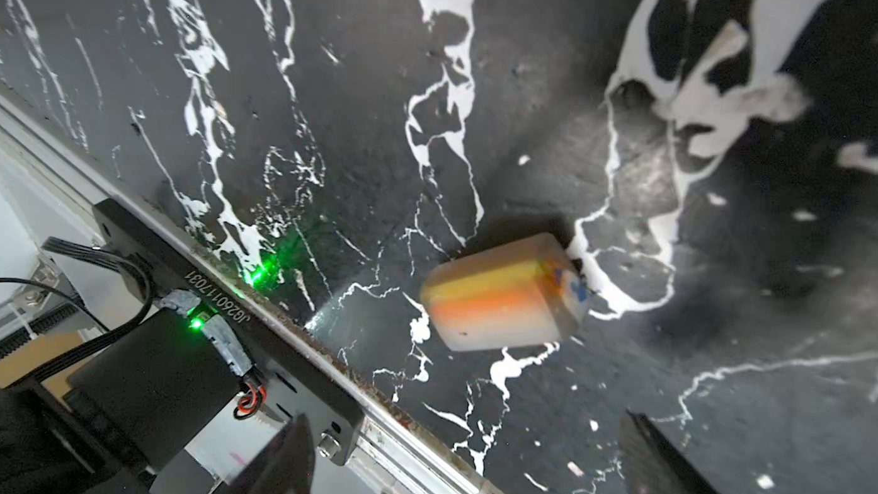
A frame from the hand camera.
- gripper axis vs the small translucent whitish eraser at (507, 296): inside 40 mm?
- yes
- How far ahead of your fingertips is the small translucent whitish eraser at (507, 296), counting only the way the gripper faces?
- Looks like 0.017 m.
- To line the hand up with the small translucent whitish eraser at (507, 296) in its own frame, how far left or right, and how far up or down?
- Move 0.007 m to the right and 0.023 m up.
